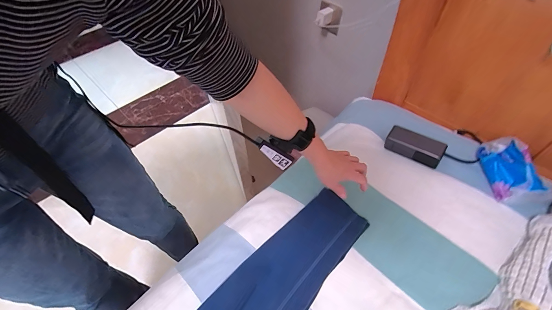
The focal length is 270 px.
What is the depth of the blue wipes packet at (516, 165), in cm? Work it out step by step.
Endpoints: (490, 141), (517, 201)
Real size: about 14.3 cm
Size in the image = sqrt((517 - 490)^2 + (201 - 141)^2) = 66 px
Distance from the camera = focal length * real size / size in the image = 270 * 14.3 / 66 = 58.5 cm
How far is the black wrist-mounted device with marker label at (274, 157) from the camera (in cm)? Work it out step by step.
Endpoints: (260, 143), (290, 165)
Real size: about 6.5 cm
Size in the image = sqrt((290 - 260)^2 + (165 - 143)^2) = 37 px
Distance from the camera = focal length * real size / size in the image = 270 * 6.5 / 37 = 47.4 cm
